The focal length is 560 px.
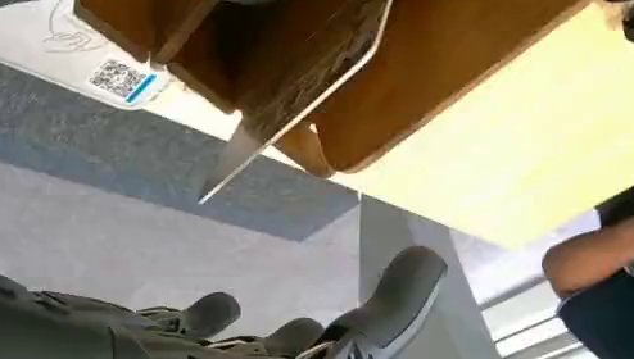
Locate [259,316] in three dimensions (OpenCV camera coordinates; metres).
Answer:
(-0.286, 0.676, 2.775)

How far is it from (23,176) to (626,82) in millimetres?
1506

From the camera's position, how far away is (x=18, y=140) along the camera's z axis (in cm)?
137.9

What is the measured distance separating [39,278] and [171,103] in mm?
1962

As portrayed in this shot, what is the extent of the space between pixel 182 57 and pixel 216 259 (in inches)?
82.19

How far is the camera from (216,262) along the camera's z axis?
2187 mm

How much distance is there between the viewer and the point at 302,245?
2.221 meters

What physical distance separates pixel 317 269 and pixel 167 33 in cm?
236.7

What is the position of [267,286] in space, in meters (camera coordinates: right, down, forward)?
(-0.223, 0.476, 2.490)

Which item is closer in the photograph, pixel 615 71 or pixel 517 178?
pixel 615 71

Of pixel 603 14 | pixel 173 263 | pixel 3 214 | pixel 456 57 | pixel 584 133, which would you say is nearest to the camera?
pixel 456 57

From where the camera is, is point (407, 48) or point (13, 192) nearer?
point (407, 48)

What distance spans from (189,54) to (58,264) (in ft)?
6.621

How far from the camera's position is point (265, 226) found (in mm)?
2020

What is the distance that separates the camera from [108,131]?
1421 millimetres

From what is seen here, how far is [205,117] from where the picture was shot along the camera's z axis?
0.330m

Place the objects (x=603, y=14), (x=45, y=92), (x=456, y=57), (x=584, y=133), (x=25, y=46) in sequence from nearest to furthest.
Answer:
1. (x=456, y=57)
2. (x=25, y=46)
3. (x=603, y=14)
4. (x=584, y=133)
5. (x=45, y=92)

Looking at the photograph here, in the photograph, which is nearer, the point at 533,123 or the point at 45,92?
the point at 533,123

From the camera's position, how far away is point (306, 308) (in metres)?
2.826

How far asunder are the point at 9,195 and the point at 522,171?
1.511 metres

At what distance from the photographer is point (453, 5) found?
149mm

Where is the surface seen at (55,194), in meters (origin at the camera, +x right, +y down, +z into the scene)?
(-0.765, 0.043, 1.597)

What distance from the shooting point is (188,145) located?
1.538m
